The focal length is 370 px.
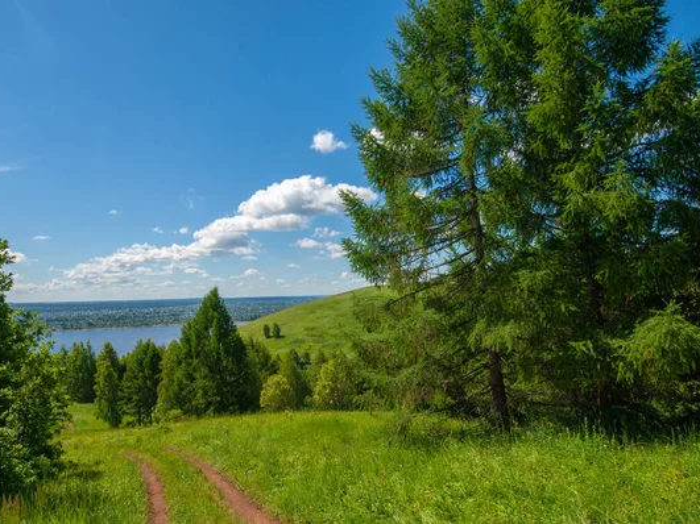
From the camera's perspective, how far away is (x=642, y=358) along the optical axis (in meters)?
5.76

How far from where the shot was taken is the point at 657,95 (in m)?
6.21

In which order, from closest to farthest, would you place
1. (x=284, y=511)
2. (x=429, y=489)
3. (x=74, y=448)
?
(x=429, y=489) → (x=284, y=511) → (x=74, y=448)

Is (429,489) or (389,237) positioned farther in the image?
(389,237)

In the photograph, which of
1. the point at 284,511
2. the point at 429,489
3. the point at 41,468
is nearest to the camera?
the point at 429,489

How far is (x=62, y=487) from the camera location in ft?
26.7

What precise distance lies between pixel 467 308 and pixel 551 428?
2.69 meters

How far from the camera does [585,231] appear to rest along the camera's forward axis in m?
6.94

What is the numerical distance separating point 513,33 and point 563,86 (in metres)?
1.83

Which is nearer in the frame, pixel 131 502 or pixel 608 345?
pixel 608 345

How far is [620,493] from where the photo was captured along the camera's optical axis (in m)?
4.40

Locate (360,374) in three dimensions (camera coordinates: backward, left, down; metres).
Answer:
(-8.60, -0.24, 2.62)

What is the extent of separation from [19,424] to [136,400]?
48716 millimetres

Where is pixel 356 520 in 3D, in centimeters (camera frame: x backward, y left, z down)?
(-588, -10, 412)

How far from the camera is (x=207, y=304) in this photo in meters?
32.6

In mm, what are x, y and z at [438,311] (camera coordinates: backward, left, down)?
(-8551, -2019, 1135)

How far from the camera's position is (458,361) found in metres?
8.55

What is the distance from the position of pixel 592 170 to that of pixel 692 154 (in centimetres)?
152

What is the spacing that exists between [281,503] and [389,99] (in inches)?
366

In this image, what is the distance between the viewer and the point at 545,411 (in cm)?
844

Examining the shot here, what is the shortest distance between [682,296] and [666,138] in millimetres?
3344

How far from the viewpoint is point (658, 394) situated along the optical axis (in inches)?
298
